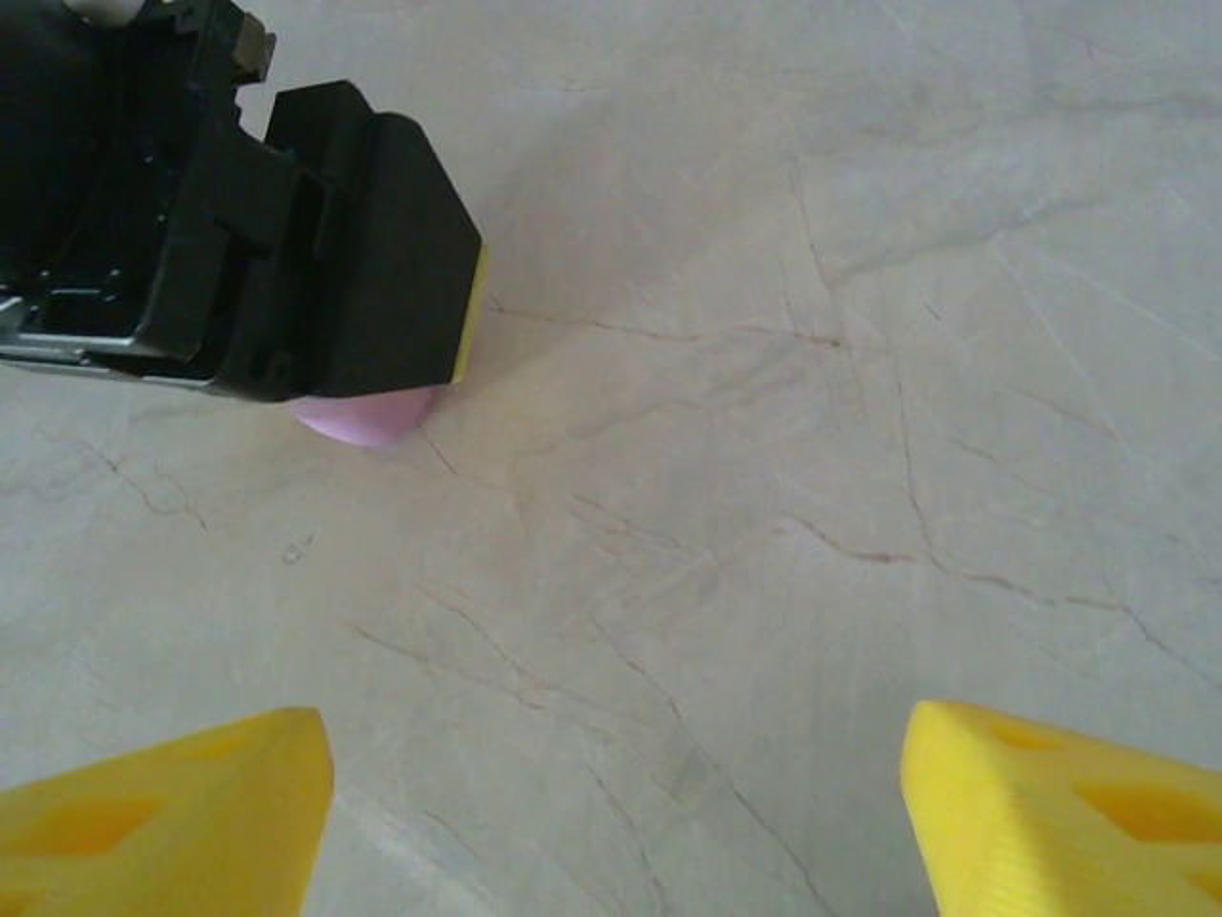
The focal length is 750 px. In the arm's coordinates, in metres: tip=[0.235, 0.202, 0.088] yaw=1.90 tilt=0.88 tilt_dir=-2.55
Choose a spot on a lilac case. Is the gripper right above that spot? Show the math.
Lilac case: at (359, 417)
Spot straight below the gripper: (721, 750)
Offset right in the picture ~ -0.087 m
Offset up in the picture ~ 0.083 m
Picture right, in the arm's axes = (cos(yaw), sin(yaw)) = (cos(1.90), sin(1.90)) = (-0.323, 0.946)
Picture up, in the arm's axes = (-sin(yaw), cos(yaw)) = (-0.946, -0.323)
Move = offset right * picture right + offset up * picture up = -0.087 * (-0.323, 0.946) + 0.083 * (-0.946, -0.323) = (-0.050, -0.109) m
Goal = tip + move = (0.235, 0.202) + (-0.050, -0.109) = (0.185, 0.093) m
Length of the move = sqrt((-0.050)**2 + (-0.109)**2) = 0.120 m
Lined up (within 0.02 m)? 0.120 >= 0.02, so no
